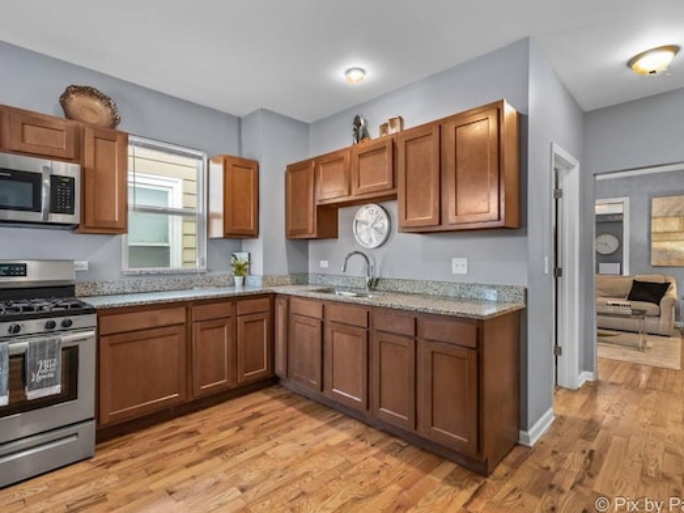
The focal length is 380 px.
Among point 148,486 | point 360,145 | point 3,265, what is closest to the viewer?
point 148,486

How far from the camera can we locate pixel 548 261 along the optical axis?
2985 mm

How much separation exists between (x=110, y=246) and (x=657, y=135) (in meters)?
4.93

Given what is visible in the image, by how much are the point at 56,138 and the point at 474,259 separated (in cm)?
316

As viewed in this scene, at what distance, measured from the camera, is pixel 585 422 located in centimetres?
298

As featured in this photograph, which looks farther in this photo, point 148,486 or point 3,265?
point 3,265

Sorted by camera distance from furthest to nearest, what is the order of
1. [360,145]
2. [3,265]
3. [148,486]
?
[360,145]
[3,265]
[148,486]

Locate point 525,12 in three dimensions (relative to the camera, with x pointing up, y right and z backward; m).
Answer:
(1.51, 1.13, -2.36)

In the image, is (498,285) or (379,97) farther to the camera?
(379,97)

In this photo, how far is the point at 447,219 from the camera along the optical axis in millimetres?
2762

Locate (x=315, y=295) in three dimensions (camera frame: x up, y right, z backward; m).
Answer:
(-0.32, -0.23, -3.19)

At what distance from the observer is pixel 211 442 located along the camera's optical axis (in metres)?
2.58

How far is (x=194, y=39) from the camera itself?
261cm

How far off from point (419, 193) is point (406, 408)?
155 cm

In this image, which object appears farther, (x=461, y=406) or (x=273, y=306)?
(x=273, y=306)

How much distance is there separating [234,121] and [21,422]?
10.4ft

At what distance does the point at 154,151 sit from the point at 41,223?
1.25 meters

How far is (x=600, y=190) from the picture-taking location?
7358mm

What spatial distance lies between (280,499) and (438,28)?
299 centimetres

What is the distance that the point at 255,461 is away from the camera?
235 centimetres

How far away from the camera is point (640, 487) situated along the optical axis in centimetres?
216

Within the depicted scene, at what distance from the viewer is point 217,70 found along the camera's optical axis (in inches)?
120

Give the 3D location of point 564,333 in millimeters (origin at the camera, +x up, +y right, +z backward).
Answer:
(-717, 2082, -3666)
